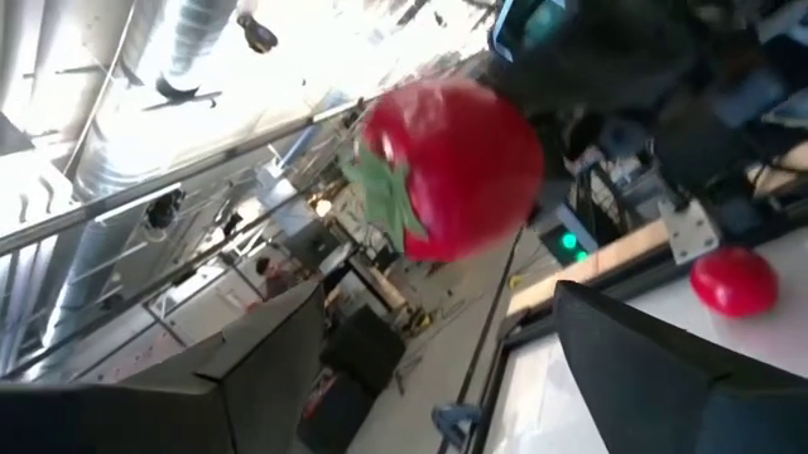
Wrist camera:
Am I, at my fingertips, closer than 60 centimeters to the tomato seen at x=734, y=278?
Yes
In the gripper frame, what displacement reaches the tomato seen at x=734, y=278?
Right: 29.2 centimeters, down: 11.4 centimeters, forward: 24.2 centimeters
